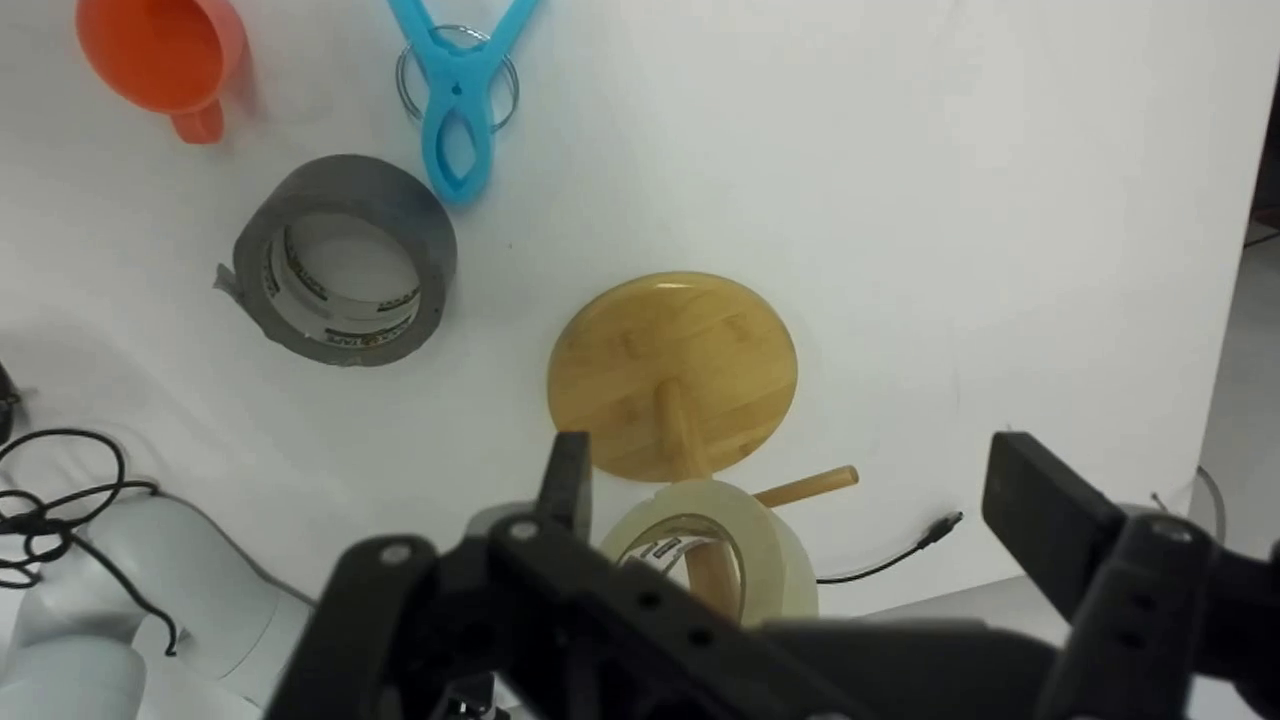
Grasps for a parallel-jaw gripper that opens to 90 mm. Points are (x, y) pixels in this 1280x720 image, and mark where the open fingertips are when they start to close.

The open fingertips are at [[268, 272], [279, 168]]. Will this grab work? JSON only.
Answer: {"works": false, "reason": "finger_hits_object"}

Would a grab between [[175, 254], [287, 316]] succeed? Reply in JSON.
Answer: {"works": false, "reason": "finger_hits_object"}

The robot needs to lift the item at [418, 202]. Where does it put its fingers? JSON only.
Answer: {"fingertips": [[235, 200], [309, 236]]}

